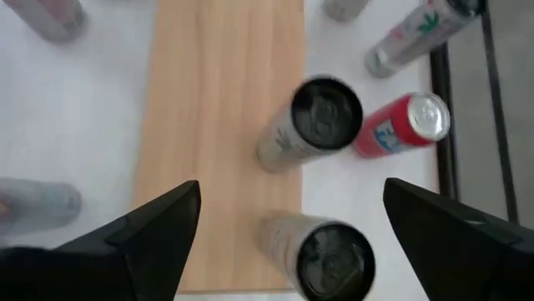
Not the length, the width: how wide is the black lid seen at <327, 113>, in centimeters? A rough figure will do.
~5 centimeters
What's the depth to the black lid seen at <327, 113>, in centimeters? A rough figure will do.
~19 centimeters
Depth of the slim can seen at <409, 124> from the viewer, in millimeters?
~299 millimeters
